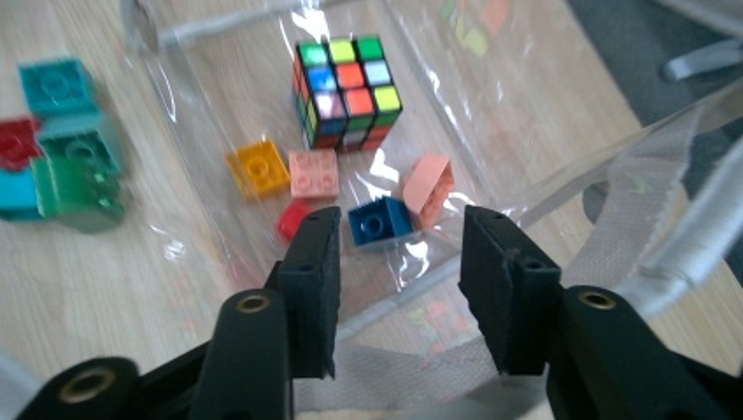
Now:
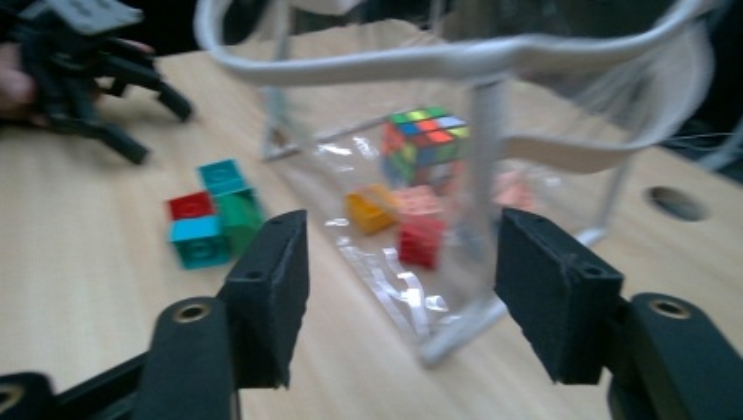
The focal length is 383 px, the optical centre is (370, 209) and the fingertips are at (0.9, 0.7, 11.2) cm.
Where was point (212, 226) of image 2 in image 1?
[33, 190]
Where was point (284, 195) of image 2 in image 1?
[158, 118]
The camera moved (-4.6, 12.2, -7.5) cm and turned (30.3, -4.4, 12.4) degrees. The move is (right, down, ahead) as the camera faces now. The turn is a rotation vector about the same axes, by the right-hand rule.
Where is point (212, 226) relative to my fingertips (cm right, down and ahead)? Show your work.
Same point in image 1: (33, 190)
Lens distortion: small
Without the rotation = (33, 190) rotated by (-30.3, 4.4, -12.4) degrees = (56, 484)
Parallax in y = 484 - 226 = 258 px
Pixels from centre = 484 - 209 = 275 px
Depth = (focal length × move down - pixels from centre × move ahead) / parallax = (383 × 12.2 - 275 × (-7.5)) / 258 = (4672.6 - (-2062.5)) / 258 = 6735.1 / 258 = 26.1 cm
Right of the camera = (x - centre x) × depth / focal length = (212 - 370) × 26.1 / 383 = -10.8 cm
Down from the camera = (y - centre y) × depth / focal length = (226 - 209) × 26.1 / 383 = 1.2 cm
Offset = (right, down, depth) - fingertips = (-10.8, 1.2, 26.1) - (0.9, 0.7, 11.2) = (-11.7, 0.5, 14.9) cm
Would closing now pinch that exact spot? no
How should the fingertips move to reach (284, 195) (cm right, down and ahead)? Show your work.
Same point in image 1: (158, 118)
Lens distortion: small
Without the rotation = (158, 118) rotated by (-30.3, 4.4, -12.4) degrees = (194, 370)
Parallax in y = 370 - 195 = 175 px
Pixels from centre = 370 - 209 = 161 px
Depth = (focal length × move down - pixels from centre × move ahead) / parallax = (383 × 12.2 - 161 × (-7.5)) / 175 = (4672.6 - (-1207.5)) / 175 = 5880.1 / 175 = 33.6 cm
Right of the camera = (x - centre x) × depth / focal length = (284 - 370) × 33.6 / 383 = -7.5 cm
Down from the camera = (y - centre y) × depth / focal length = (195 - 209) × 33.6 / 383 = -1.2 cm
Offset = (right, down, depth) - fingertips = (-7.5, -1.2, 33.6) - (0.9, 0.7, 11.2) = (-8.4, -1.9, 22.4) cm
Would closing now pinch that exact spot? no
